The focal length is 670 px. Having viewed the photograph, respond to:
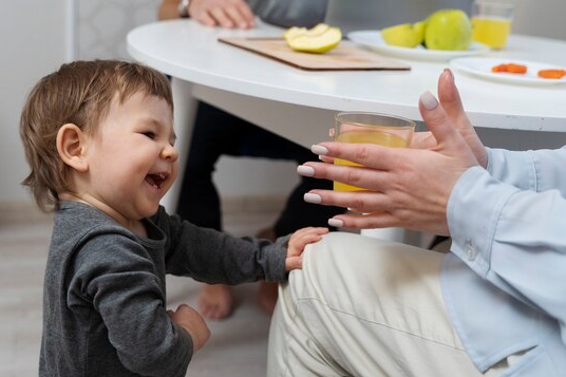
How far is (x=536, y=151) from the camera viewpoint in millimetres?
863

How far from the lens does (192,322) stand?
3.02 feet

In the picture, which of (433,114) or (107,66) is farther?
(107,66)

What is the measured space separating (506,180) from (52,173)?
1.93 ft

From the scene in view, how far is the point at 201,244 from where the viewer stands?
1007 millimetres

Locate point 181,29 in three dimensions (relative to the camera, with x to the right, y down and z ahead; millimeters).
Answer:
(-212, -332, 1396)

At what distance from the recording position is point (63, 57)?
2.04 metres

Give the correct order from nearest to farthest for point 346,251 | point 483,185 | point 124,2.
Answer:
point 483,185 → point 346,251 → point 124,2

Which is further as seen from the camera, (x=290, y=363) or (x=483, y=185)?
(x=290, y=363)

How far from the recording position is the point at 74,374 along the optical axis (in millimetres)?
852

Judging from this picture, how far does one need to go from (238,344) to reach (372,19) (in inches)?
32.3

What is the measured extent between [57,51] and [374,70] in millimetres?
1240

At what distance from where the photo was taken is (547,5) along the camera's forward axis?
2.52 meters

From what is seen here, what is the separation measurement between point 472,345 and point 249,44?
2.36 feet

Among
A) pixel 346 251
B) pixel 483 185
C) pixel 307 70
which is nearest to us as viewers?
pixel 483 185

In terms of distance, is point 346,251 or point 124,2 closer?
point 346,251

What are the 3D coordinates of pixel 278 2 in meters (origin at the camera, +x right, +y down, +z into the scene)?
(-0.01, -0.46, 1.65)

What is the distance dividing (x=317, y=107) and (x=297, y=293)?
25 cm

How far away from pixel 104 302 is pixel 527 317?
0.47 metres

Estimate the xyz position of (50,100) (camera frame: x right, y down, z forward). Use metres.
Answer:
(-0.30, -0.11, 0.88)

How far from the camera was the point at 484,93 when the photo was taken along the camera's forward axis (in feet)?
3.32

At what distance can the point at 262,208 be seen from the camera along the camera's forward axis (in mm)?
2437

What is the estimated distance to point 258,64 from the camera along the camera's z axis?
1.08 meters
